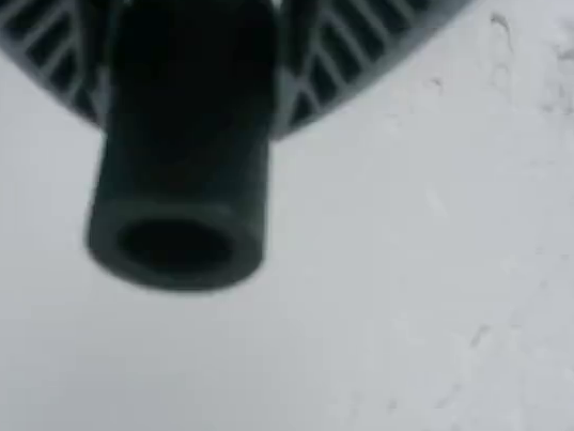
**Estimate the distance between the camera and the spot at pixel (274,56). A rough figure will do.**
approximately 3 inches

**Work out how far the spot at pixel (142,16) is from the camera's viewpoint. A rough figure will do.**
approximately 3 inches

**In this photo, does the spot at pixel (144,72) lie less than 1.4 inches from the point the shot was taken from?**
no

